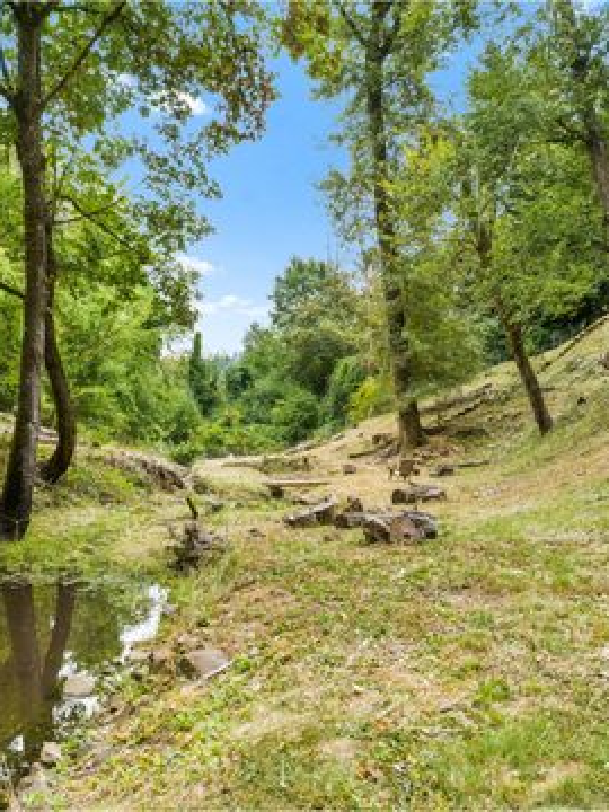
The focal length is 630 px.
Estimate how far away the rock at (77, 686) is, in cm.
418.4
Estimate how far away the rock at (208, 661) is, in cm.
410.4
